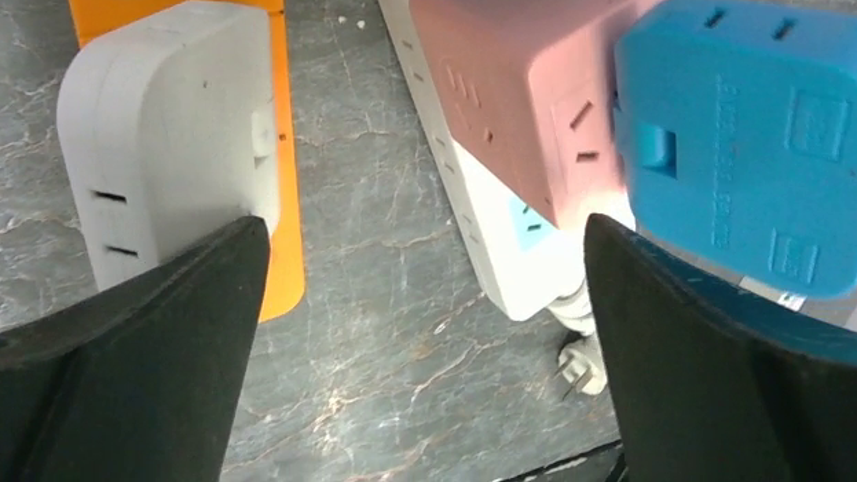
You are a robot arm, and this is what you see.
If the white adapter at [164, 108] is pushed straight away from the plug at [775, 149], which way does the white adapter at [164, 108] slide in the image, right or left?
Left.
To switch this shot from landscape to portrait, suppose you rotate it a quarter turn to the right, clockwise. Would the plug then sit above or below the white adapter at [164, 108]?
Below.
